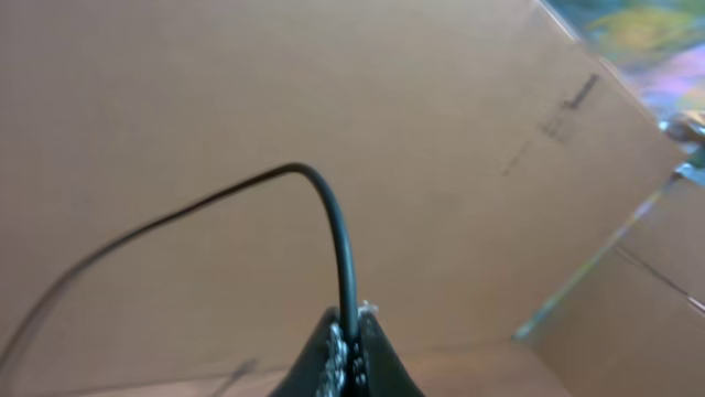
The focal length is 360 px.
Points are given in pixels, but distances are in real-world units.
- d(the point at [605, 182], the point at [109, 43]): 100.3 centimetres.
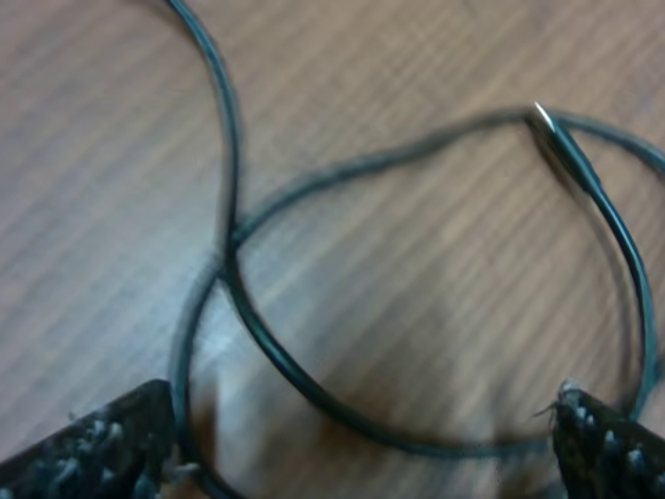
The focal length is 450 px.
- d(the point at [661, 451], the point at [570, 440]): 2.5 centimetres.
